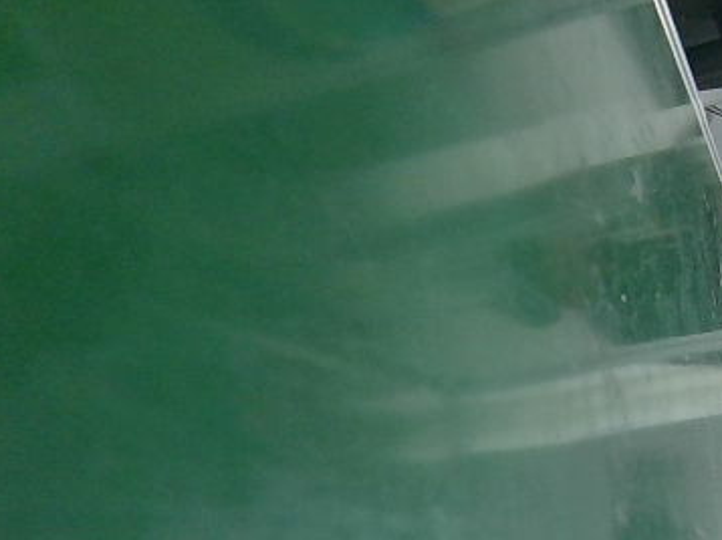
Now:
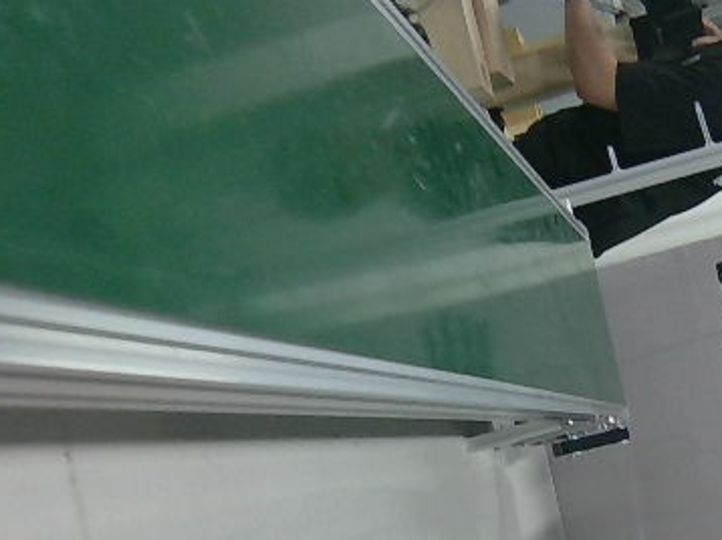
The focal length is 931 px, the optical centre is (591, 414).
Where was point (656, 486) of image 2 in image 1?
out of view
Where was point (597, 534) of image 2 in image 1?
out of view
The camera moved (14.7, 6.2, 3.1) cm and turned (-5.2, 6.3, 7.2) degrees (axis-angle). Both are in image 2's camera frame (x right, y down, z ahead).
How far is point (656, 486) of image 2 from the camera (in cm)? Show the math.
Same point in image 1: out of view, so can't triangulate
Depth by eye ≈ 166.6 cm
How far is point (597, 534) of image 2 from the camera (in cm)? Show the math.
Same point in image 1: out of view, so can't triangulate
Depth by eye ≈ 168.9 cm
